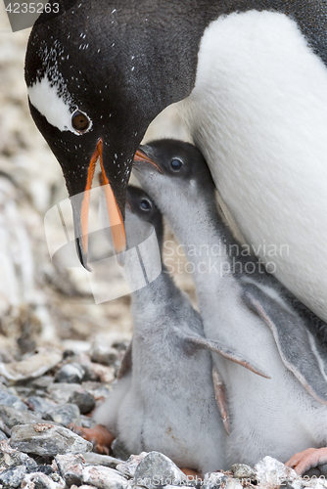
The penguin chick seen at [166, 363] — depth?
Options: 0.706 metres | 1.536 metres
0.706 metres
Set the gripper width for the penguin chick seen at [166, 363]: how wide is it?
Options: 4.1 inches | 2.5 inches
4.1 inches
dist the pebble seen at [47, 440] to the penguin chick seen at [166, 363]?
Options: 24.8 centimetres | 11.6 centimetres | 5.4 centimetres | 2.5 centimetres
11.6 centimetres
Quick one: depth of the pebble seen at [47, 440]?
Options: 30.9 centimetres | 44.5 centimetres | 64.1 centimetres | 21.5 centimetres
64.1 centimetres
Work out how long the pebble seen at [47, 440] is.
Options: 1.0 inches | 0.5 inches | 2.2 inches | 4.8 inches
2.2 inches
